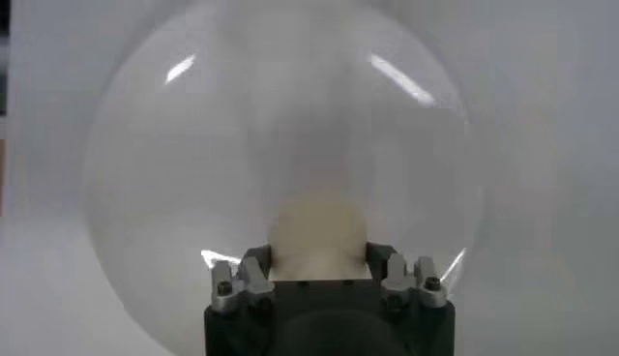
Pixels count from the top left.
Checking: how far is point x=445, y=257 from my camera right now in centimetres? A rough figure will do. 27 cm
Let me know whether the plate @ x=280, y=155 is farther from the camera than 14 cm. yes
Tell me how far into the scene point x=126, y=103 sits, measured from the camera. (in centimetres) A rough figure will do. 25 cm
From the camera, how far is point x=300, y=158 in centimetres? A rough figure will do. 28 cm
